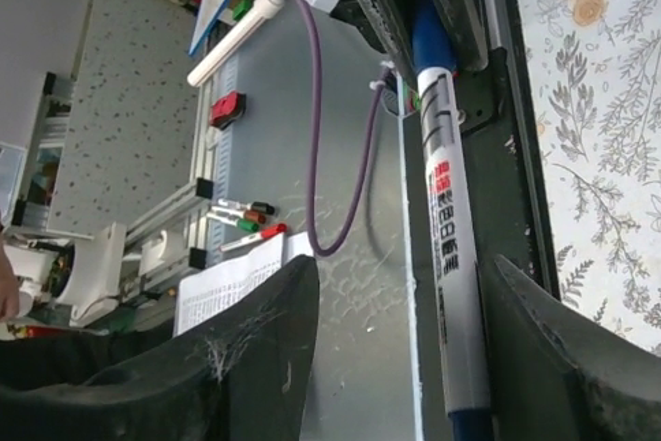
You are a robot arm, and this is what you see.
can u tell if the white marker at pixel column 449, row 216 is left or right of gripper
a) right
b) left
a
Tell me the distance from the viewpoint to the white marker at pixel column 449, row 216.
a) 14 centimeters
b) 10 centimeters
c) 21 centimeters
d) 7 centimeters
a
